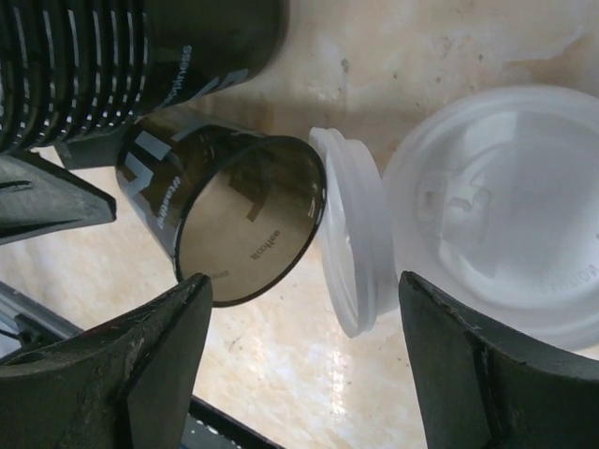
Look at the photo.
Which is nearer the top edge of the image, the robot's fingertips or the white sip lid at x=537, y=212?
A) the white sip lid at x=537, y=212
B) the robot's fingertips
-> A
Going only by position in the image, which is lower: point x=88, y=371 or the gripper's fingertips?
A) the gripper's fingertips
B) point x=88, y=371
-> B
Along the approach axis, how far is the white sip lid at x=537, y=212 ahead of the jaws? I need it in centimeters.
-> 1.1 cm
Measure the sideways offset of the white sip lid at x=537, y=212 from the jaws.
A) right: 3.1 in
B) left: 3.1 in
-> A
